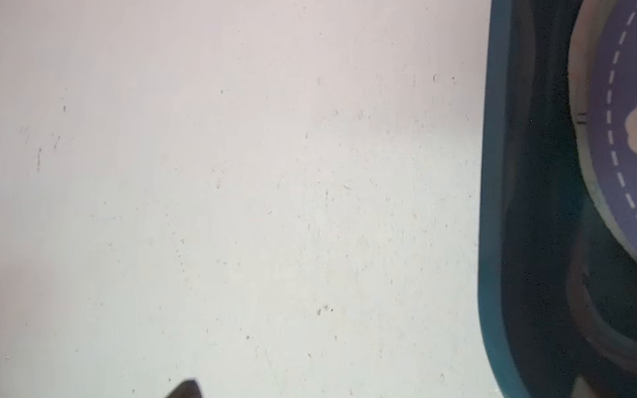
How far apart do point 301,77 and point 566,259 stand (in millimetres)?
187

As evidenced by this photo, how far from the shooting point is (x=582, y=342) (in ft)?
0.559

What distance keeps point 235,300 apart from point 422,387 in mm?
128

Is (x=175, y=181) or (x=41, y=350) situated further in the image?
(x=41, y=350)

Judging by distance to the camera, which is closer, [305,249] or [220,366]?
[305,249]

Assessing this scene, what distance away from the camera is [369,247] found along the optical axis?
0.807 ft

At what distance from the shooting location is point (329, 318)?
10.06 inches

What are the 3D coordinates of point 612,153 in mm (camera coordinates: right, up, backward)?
(117, 16, -158)

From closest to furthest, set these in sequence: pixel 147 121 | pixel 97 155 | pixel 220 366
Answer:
pixel 220 366 < pixel 147 121 < pixel 97 155

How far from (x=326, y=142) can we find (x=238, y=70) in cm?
9.6

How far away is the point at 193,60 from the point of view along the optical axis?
35.0 cm

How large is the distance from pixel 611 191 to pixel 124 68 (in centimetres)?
37.9

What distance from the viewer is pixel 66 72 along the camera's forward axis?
447 millimetres

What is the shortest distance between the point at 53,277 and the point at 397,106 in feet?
1.049

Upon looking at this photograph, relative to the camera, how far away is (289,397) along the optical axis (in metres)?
0.265

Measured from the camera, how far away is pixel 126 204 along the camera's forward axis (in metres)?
0.369

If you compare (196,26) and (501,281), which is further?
(196,26)

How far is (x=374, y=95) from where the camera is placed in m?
0.255

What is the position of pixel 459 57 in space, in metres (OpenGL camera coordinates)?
(0.077, 0.072, -0.227)

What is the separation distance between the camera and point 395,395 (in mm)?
229

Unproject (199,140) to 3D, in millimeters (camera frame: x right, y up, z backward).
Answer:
(-82, 41, -333)

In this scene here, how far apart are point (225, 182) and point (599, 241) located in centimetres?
22.9

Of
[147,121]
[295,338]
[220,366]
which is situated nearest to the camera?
[295,338]
